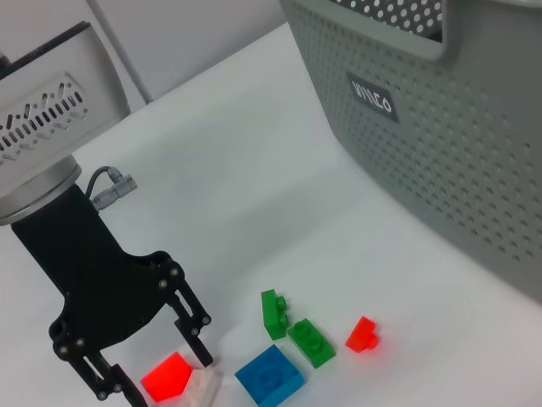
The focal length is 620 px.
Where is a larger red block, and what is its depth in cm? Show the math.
Location: (166, 376)
Edge pixels: (150, 395), (189, 363)
Size in the image = √((189 - 150)² + (395 - 363)²) = 50 px
Actual size ≈ 3.3 cm
Distance = focal length × actual size / size in the image = 620 × 3.3 / 50 = 40.9 cm
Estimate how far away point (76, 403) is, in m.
0.449
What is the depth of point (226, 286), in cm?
46.9
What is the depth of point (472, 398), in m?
0.324
